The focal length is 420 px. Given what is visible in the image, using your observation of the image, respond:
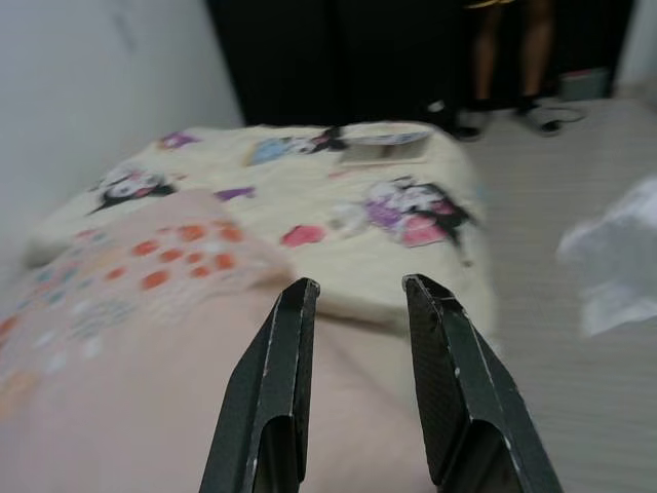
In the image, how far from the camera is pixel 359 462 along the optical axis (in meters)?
0.346

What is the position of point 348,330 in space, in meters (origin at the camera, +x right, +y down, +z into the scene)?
(0.024, 0.119, 0.592)

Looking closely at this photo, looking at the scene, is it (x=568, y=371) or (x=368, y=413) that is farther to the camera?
(x=568, y=371)

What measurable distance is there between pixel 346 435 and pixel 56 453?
247 millimetres

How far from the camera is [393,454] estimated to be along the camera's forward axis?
356 millimetres

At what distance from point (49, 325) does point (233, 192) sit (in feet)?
1.660

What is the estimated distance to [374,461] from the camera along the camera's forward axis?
13.71 inches

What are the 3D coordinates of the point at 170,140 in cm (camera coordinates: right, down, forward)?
(-44.8, -29.5, 116.2)

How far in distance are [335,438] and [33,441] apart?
26.4 cm

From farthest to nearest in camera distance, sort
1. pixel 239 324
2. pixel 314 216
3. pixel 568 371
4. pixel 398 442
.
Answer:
pixel 568 371, pixel 314 216, pixel 239 324, pixel 398 442

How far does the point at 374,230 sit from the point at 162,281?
0.350 meters

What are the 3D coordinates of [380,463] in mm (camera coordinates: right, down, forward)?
(41, 183, 349)

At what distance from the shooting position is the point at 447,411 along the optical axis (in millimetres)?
76

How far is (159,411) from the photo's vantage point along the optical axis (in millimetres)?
371

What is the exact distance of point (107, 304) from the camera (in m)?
0.474

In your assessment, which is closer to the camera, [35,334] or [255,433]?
[255,433]

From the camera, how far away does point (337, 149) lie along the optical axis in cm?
99.5

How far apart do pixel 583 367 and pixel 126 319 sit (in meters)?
0.959

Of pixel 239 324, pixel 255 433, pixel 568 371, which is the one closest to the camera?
pixel 255 433

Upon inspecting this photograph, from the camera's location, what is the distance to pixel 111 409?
375 mm

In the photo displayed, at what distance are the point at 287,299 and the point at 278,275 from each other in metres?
0.448

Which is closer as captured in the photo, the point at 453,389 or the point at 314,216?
the point at 453,389

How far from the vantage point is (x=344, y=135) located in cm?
105.1
